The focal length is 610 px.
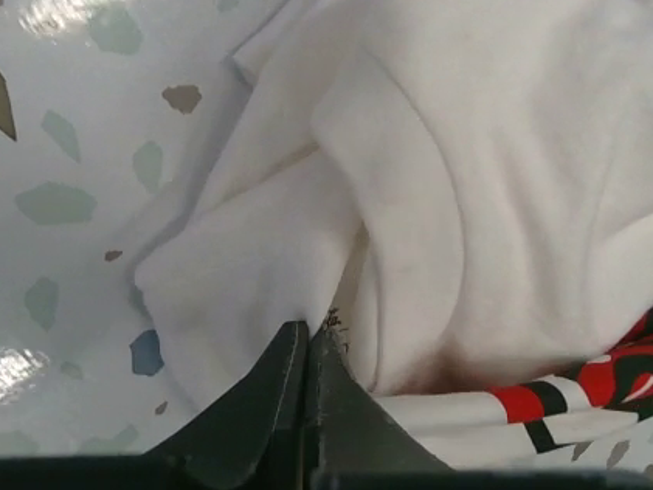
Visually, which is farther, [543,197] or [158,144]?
[158,144]

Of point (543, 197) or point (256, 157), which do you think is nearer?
point (543, 197)

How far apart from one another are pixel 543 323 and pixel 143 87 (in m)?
0.131

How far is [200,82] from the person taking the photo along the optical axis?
7.22 inches

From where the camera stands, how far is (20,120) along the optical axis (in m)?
0.166

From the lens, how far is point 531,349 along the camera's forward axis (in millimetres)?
161

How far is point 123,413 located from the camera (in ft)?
0.650

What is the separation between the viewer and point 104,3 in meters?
0.167

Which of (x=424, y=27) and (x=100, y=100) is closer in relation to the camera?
(x=424, y=27)

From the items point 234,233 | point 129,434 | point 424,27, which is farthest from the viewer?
point 129,434

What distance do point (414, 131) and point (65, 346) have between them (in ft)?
0.405

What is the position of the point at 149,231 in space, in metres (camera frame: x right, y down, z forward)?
(-0.054, -0.004, 0.188)

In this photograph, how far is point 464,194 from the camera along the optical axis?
14.4 centimetres

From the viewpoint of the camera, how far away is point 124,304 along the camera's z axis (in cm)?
19.0

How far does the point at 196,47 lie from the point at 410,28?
71 mm

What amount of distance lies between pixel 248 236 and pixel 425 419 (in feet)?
0.220

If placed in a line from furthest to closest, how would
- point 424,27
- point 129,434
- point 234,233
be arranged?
point 129,434 > point 234,233 > point 424,27

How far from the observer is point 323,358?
11.6 centimetres

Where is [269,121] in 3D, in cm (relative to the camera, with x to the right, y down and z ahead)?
(-1.7, -3.6, 17.6)

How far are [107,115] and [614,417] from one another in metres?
0.166

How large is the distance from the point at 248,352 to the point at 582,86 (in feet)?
0.374

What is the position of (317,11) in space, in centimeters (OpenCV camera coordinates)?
(-0.3, -6.7, 17.3)

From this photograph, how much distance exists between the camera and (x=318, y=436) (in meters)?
0.081
